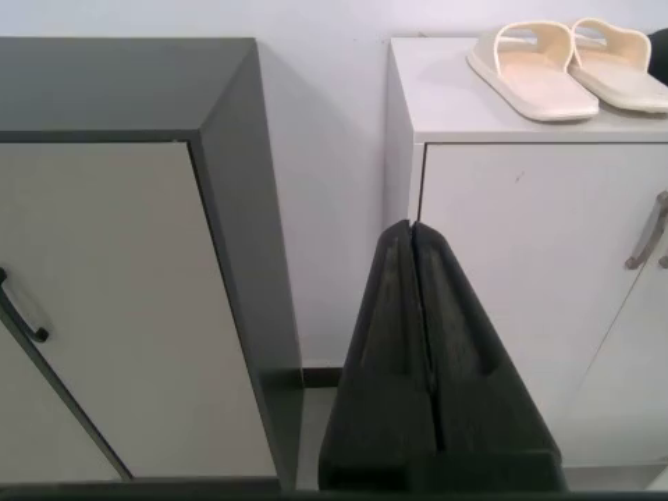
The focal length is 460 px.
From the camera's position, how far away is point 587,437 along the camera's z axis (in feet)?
2.094

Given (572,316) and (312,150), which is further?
(312,150)

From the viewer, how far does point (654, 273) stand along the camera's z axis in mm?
426

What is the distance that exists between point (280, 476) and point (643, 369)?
1.821ft

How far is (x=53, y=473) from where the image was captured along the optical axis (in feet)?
2.357

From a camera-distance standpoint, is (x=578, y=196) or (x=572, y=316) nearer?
(x=578, y=196)

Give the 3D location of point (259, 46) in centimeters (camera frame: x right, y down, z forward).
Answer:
(-8.5, -23.8, 54.1)

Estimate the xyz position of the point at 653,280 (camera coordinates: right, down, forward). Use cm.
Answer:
(32.4, 3.0, 43.1)

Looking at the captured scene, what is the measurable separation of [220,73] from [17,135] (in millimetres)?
178

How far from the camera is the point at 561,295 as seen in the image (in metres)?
0.449

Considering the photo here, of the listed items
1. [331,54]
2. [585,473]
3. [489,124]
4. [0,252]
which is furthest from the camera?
[585,473]

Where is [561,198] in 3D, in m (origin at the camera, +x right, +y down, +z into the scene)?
(0.195, -0.045, 0.373)

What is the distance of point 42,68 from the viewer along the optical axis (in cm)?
46.9

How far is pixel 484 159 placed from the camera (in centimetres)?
35.3

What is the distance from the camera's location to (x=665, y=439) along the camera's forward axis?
2.099ft

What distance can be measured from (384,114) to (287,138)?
5.21 inches

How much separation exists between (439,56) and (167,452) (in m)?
0.643

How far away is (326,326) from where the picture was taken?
85.0cm

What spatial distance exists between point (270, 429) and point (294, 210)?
12.31 inches

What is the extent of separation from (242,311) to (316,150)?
9.80 inches

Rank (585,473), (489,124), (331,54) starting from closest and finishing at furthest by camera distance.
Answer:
(489,124) < (331,54) < (585,473)

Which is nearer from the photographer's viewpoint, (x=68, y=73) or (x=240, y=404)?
(x=68, y=73)

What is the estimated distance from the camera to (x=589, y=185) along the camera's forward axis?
364 mm
